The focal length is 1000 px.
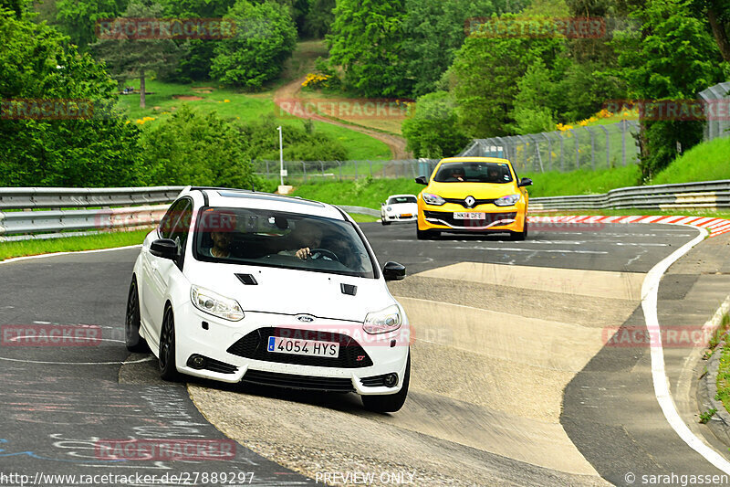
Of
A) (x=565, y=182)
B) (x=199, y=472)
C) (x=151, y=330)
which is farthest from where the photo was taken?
(x=565, y=182)

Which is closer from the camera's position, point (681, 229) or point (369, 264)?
point (369, 264)

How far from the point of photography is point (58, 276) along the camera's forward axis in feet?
46.1

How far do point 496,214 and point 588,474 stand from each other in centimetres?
1404

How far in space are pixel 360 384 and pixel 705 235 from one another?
1563cm

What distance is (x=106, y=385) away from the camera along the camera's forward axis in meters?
7.19

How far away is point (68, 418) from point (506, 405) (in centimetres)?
484

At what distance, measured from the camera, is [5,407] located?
19.7 ft

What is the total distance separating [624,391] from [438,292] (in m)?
4.73

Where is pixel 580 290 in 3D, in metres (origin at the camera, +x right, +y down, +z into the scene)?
(3.15, 0.68, 14.55)

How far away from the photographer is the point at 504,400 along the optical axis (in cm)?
967

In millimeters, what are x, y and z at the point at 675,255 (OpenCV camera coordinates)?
(5475, 209, 17578)

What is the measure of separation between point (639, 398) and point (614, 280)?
5.77 metres

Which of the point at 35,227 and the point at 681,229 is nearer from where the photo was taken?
the point at 35,227

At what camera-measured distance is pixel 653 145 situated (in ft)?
140

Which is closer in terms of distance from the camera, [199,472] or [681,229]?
[199,472]

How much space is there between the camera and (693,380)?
10148 millimetres

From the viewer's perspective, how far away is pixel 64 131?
35656mm

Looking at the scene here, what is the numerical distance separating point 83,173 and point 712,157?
887 inches

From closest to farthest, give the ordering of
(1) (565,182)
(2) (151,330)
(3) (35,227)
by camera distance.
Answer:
(2) (151,330) → (3) (35,227) → (1) (565,182)

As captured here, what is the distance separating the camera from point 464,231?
21.2m

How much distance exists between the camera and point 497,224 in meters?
21.1

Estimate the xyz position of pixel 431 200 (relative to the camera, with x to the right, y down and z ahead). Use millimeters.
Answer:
(1408, -913, 21234)
